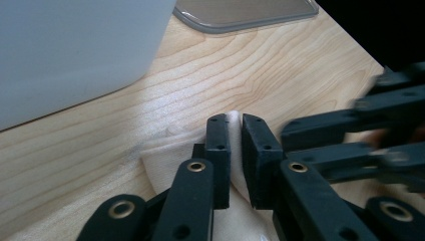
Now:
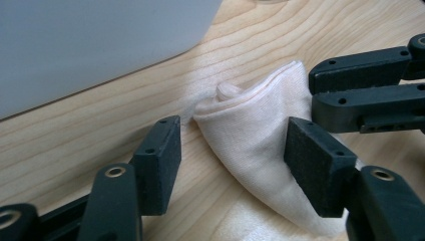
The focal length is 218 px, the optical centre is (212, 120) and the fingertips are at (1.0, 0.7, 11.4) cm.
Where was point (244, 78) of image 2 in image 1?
[189, 111]
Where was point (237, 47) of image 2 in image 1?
[184, 80]
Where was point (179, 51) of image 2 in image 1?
[121, 86]
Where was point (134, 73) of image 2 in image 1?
[68, 109]
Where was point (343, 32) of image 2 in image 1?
[287, 64]
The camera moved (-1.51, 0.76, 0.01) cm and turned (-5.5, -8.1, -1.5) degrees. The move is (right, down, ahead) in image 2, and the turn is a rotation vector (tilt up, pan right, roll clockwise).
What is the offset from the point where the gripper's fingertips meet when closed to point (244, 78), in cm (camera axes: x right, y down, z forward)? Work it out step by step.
Same point in image 1: (189, 111)
Lens distortion: small
Corrected for the turn = (189, 111) rotated by (5.5, 8.1, 1.5) degrees = (220, 90)
Shift in x = 220 − 244 = -24 px
Pixels from centre = 220 − 212 = 8 px
Depth = (focal length × move right − pixels from centre × move ahead) ÷ shift = (218 × (-1.51) − 8 × 0.01) ÷ (-24) = (-329.18 − 0.08) ÷ (-24) = -329.26 ÷ (-24) = 13.7 cm
Right of the camera = (x − centre x) × depth ÷ focal length = (244 − 212) × 13.7 ÷ 218 = 2.0 cm
Down from the camera = (y − centre y) × depth ÷ focal length = (78 − 120) × 13.7 ÷ 218 = -2.6 cm
Offset = (right, down, depth) − fingertips = (2.0, -2.6, 13.7) − (1.0, 0.7, 11.4) = (1.0, -3.3, 2.3) cm
Between the fingers? no
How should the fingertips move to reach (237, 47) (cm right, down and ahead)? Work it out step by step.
Same point in image 1: (184, 80)
Lens distortion: small
Corrected for the turn = (184, 80) rotated by (5.5, 8.1, 1.5) degrees = (216, 58)
Shift in x = 216 − 237 = -21 px
Pixels from centre = 216 − 212 = 4 px
Depth = (focal length × move right − pixels from centre × move ahead) ÷ shift = (218 × (-1.51) − 4 × 0.01) ÷ (-21) = (-329.18 − 0.04) ÷ (-21) = -329.22 ÷ (-21) = 15.7 cm
Right of the camera = (x − centre x) × depth ÷ focal length = (237 − 212) × 15.7 ÷ 218 = 1.8 cm
Down from the camera = (y − centre y) × depth ÷ focal length = (47 − 120) × 15.7 ÷ 218 = -5.3 cm
Offset = (right, down, depth) − fingertips = (1.8, -5.3, 15.7) − (1.0, 0.7, 11.4) = (0.8, -6.0, 4.3) cm
Between the fingers? no
